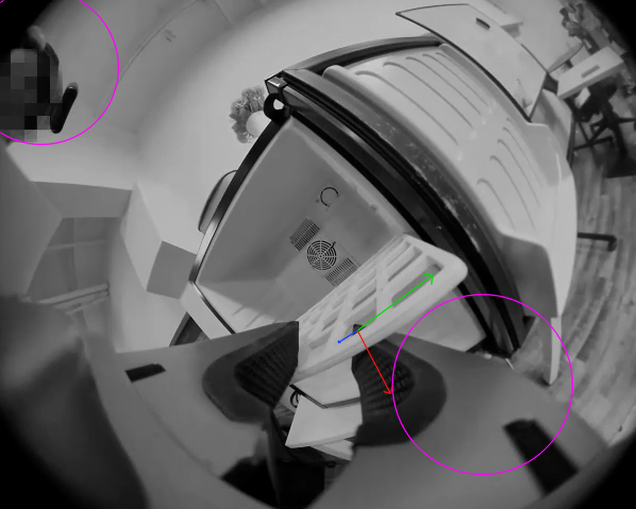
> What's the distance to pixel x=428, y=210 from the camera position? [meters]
0.11
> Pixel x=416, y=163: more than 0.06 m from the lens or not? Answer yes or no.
yes
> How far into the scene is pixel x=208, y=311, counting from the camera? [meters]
0.75
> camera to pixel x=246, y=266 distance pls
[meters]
0.41
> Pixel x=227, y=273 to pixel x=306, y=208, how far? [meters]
0.25
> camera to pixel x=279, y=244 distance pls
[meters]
0.45
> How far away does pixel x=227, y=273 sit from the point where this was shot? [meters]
0.36
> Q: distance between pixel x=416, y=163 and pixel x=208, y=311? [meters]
1.00
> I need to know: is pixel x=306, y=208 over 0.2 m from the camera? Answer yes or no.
yes
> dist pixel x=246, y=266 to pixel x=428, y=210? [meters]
0.42
